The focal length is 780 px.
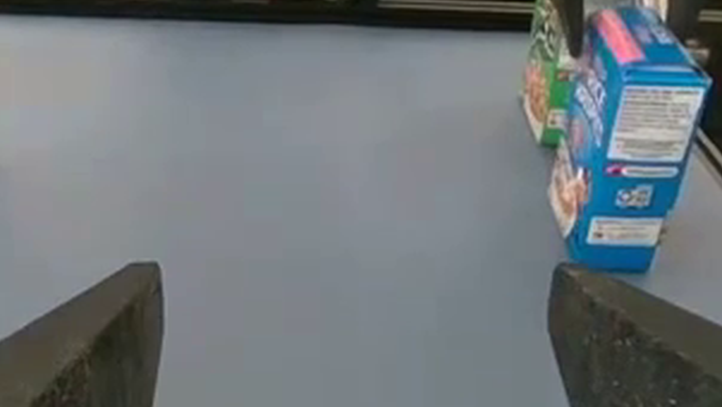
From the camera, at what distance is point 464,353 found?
1.254 ft

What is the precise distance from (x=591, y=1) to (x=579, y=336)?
0.405 meters

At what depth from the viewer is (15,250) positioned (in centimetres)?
40.2

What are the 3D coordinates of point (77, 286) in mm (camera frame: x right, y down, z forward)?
(-145, 42, 387)

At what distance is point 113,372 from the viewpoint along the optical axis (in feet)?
0.272

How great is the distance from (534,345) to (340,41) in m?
0.332

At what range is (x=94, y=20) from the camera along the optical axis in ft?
2.059

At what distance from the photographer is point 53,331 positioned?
0.262 ft

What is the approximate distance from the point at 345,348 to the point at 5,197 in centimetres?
22.0

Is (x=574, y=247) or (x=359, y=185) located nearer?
(x=574, y=247)

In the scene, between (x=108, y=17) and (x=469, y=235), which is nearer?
(x=469, y=235)

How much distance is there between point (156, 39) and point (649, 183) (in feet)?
1.289

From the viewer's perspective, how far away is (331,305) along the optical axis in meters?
0.398

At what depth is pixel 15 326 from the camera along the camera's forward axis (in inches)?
14.26

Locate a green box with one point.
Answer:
(551,61)

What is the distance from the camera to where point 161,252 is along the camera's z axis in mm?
413

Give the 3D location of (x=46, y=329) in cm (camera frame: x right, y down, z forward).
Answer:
(-3.4, 1.3, 8.1)

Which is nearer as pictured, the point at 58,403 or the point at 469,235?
the point at 58,403
